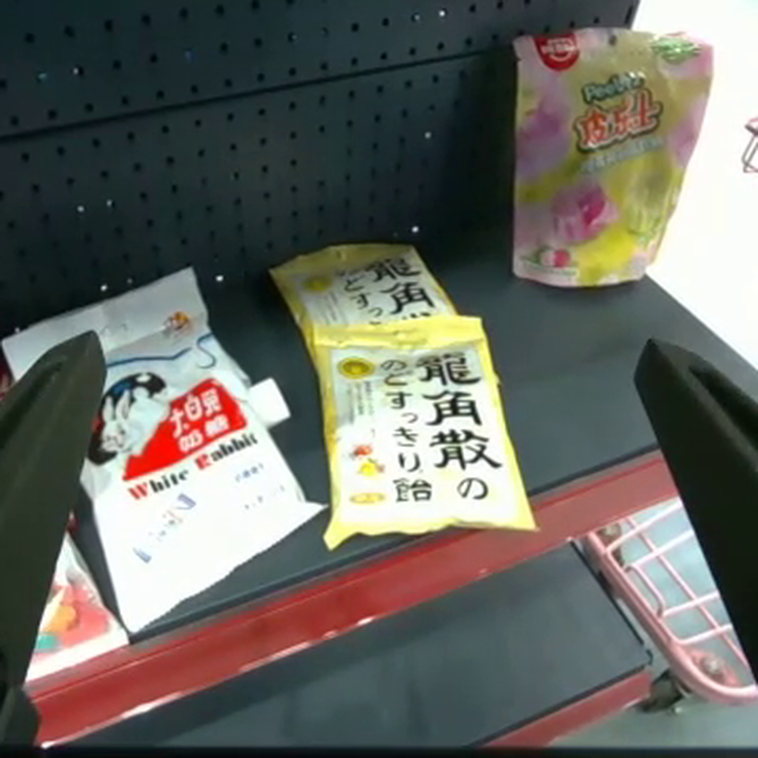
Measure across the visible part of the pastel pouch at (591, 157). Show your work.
Actual size ~ 15.2 cm
Edge pixels: (514, 157), (691, 157)
Size in pixels = 691 - 514 = 177 px
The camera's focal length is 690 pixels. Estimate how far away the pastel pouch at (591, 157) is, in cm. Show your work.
Distance from the camera = focal length * actual size / size in pixels = 690 * 15.2 / 177 = 59.3 cm
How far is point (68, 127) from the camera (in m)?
0.472
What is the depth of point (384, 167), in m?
0.591
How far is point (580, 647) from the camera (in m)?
0.793
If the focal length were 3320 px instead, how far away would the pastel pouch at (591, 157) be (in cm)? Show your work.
Distance from the camera = focal length * actual size / size in pixels = 3320 * 15.2 / 177 = 285.1 cm
